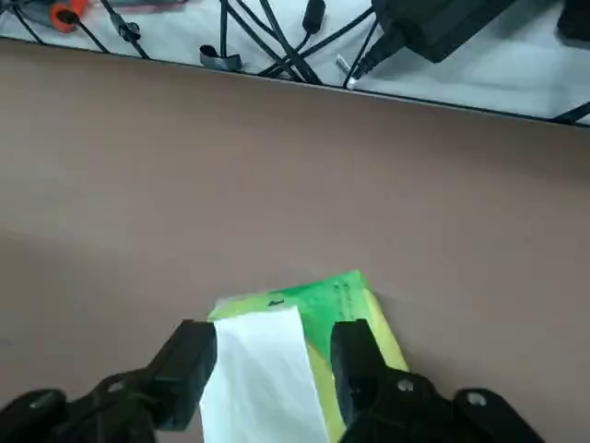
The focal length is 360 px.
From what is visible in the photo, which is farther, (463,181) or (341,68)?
(341,68)

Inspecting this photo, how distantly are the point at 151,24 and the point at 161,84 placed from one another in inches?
3.79

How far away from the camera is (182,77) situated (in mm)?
350

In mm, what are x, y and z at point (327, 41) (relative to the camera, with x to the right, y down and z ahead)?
(27, -167, 321)

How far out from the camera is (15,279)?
0.315 metres

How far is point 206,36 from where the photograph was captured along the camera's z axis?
14.50 inches

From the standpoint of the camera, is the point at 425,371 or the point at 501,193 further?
the point at 501,193

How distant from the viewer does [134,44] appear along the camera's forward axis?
384mm

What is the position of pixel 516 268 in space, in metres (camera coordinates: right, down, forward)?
(0.141, 0.028, 0.228)

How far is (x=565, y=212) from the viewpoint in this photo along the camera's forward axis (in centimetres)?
23.2

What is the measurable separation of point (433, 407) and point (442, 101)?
0.258m

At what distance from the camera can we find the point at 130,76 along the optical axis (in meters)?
0.367

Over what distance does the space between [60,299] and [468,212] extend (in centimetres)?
33.0

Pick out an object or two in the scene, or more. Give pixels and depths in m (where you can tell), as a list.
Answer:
- white tissue [268, 373]
- light green pack [344, 301]: 0.189 m

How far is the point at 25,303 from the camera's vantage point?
304 millimetres

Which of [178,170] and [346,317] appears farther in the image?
[178,170]

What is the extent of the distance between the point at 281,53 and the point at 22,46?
33.3cm

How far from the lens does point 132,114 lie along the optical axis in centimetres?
34.8
